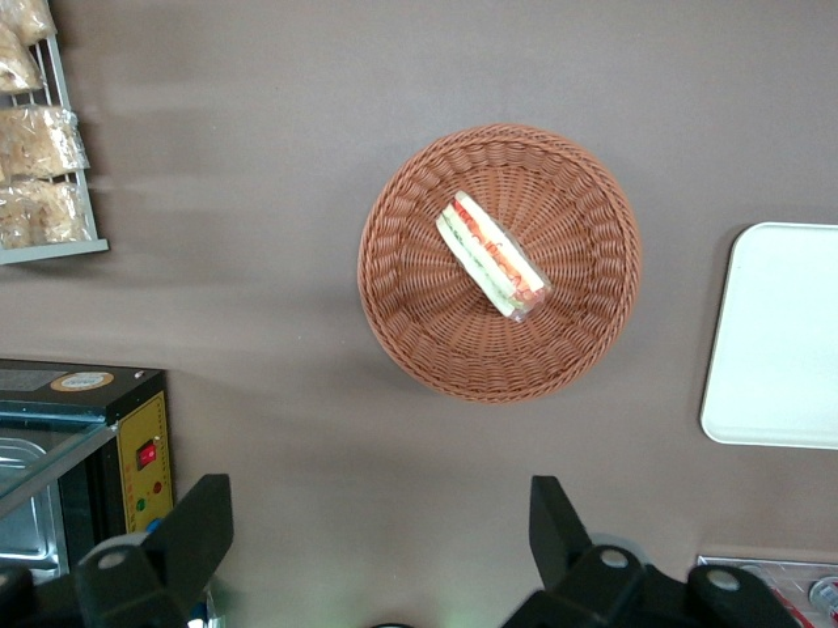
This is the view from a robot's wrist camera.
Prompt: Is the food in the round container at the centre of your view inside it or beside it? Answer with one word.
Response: Inside

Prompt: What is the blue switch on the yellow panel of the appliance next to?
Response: The switch is red, not blue; it's above small round lights or buttons.

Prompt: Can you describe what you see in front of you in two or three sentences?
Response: I'm looking down at a grey surface with a round wicker basket holding a wrapped sandwich. A pale, empty tray lies to the right, and clear bags of food sit on a rack at the upper left. At the lower left is a black and yellow appliance with a red switch, and dark gripper fingers show along the bottom edge.

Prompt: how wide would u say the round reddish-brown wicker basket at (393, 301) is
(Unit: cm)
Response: Roughly 29.1 cm

